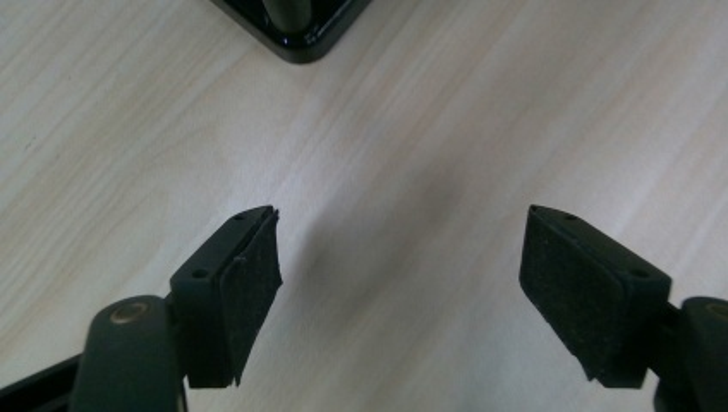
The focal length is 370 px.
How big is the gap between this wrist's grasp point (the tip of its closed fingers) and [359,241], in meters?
0.03

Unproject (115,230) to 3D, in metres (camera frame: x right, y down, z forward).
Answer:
(-0.092, 0.009, 0.136)

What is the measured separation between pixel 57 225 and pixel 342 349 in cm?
11.4

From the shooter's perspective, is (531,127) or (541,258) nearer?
(541,258)

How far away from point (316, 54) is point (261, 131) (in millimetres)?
35

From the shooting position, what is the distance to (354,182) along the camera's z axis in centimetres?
14.0

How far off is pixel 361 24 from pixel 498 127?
6.6 centimetres

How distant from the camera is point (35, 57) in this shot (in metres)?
0.14

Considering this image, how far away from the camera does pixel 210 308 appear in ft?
0.22

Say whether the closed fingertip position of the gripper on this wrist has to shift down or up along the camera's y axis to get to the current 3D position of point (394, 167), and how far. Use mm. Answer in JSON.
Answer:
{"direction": "up", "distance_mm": 22}

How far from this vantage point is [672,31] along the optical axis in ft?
0.48

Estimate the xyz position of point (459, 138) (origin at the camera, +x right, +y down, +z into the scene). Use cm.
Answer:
(3.6, -2.6, 14.3)

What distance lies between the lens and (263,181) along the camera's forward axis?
13.9cm

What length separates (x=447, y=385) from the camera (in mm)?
139

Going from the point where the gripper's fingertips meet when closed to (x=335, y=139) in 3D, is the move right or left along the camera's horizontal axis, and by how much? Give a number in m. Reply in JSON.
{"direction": "left", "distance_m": 0.020}

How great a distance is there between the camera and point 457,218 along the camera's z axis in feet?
0.46

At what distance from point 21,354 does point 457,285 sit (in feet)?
0.53

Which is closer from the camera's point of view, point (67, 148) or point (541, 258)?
point (541, 258)

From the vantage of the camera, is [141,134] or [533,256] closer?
[533,256]

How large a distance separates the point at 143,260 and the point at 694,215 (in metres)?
0.21

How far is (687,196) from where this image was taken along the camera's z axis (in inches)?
5.69

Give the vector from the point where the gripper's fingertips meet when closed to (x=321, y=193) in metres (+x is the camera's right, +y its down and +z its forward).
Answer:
(-0.026, -0.012, 0.026)

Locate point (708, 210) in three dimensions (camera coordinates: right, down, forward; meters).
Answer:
(0.134, 0.002, 0.144)

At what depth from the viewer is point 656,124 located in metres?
0.14
